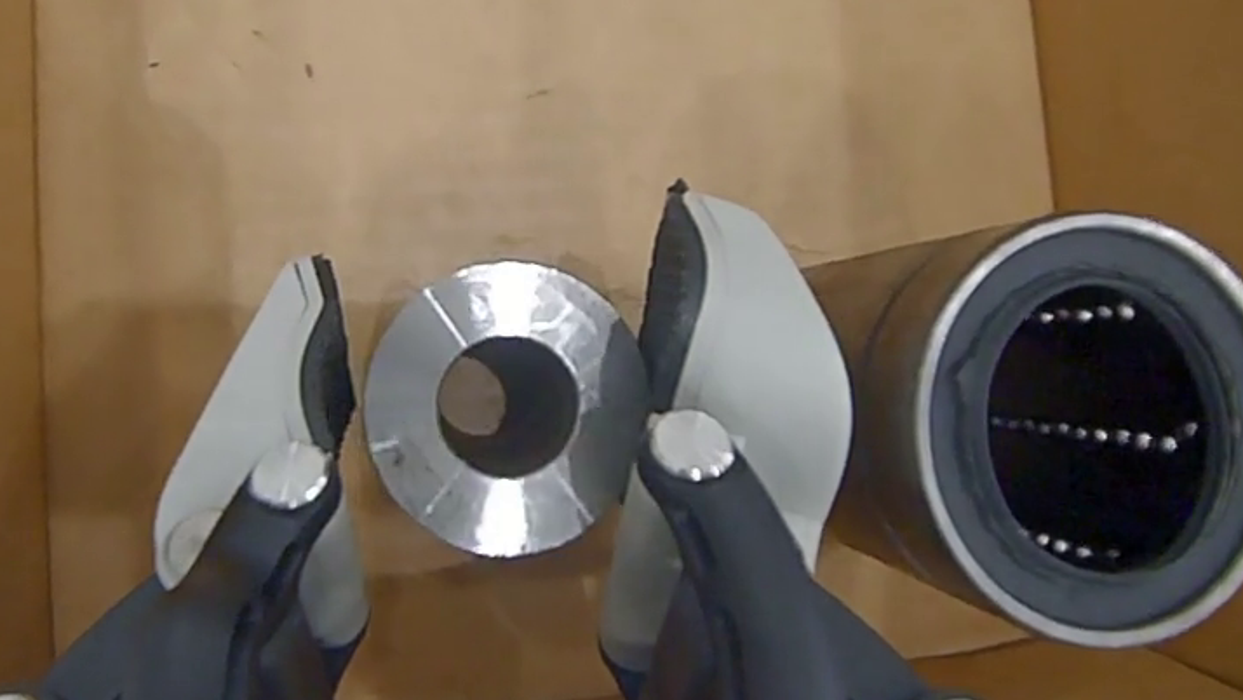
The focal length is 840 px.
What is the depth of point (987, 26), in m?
0.173
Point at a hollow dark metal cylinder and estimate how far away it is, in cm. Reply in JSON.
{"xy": [1075, 408], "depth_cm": 11.9}
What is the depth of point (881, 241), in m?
0.168
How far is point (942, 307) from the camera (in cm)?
9.5
